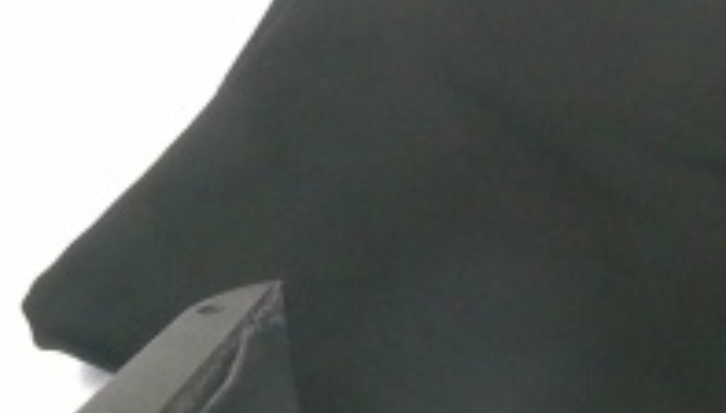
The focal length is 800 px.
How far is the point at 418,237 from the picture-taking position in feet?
0.60

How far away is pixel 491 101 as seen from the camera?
0.19 meters

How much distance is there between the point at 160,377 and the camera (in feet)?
0.26

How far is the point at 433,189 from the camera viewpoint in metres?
0.19
